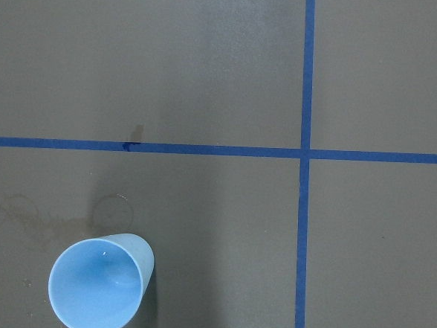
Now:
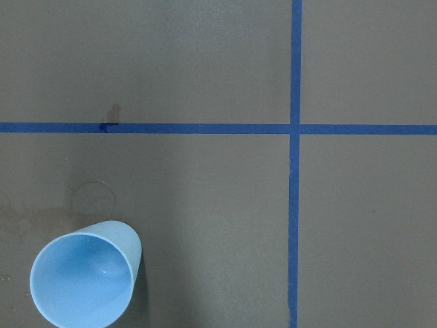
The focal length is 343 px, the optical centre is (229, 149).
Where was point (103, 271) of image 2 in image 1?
[116, 282]
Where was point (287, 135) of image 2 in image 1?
[298, 159]
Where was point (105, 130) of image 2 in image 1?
[128, 149]
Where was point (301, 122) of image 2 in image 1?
[311, 147]
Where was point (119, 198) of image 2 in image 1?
[136, 212]
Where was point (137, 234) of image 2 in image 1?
[150, 247]
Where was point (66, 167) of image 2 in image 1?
[90, 181]
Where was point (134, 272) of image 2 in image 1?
[145, 282]
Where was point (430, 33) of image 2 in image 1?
out of view
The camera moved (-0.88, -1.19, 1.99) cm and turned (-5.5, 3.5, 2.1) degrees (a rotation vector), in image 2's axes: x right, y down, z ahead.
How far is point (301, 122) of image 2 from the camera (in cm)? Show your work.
Same point in image 1: (311, 147)
Lens distortion: small
Corrected for the turn = (311, 147) rotated by (5.5, -3.5, -2.1) degrees = (289, 112)
Shift in x = 289 - 301 = -12 px
Pixels from centre = 289 - 229 = 60 px
Depth = (focal length * move right - pixels from centre * move ahead) / shift = (343 * (-0.88) - 60 * 1.99) / (-12) = (-301.84 - 119.4) / (-12) = -421.24 / (-12) = 35.1 cm
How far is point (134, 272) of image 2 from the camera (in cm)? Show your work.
Same point in image 1: (145, 282)
Lens distortion: small
Corrected for the turn = (145, 282) rotated by (5.5, -3.5, -2.1) degrees = (130, 250)
Shift in y = 250 - 272 = -22 px
Pixels from centre = 250 - 149 = 101 px
Depth = (focal length * move down - pixels from centre * move ahead) / shift = (343 * (-1.19) - 101 * 1.99) / (-22) = (-408.17 - 200.99) / (-22) = -609.16 / (-22) = 27.7 cm
